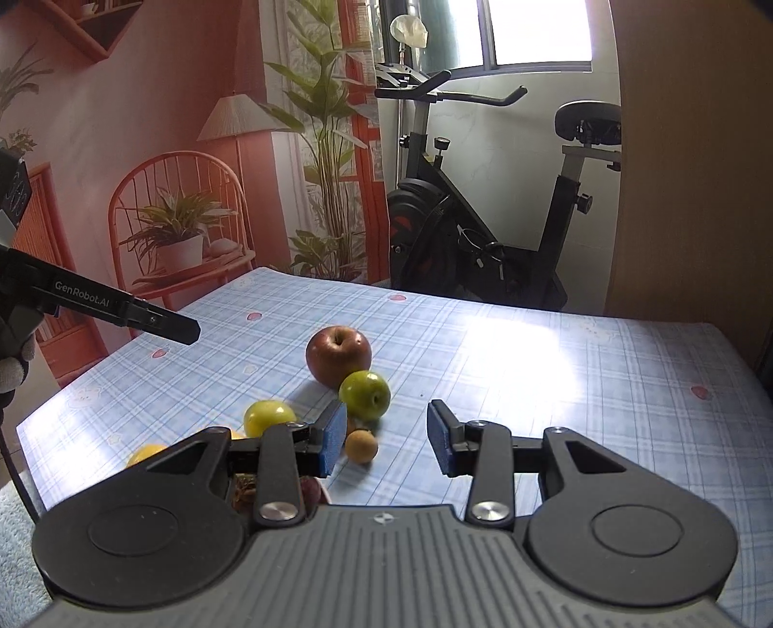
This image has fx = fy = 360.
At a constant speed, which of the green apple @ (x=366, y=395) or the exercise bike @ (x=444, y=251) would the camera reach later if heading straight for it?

the exercise bike

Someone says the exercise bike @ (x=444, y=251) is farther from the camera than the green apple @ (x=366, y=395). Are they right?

yes

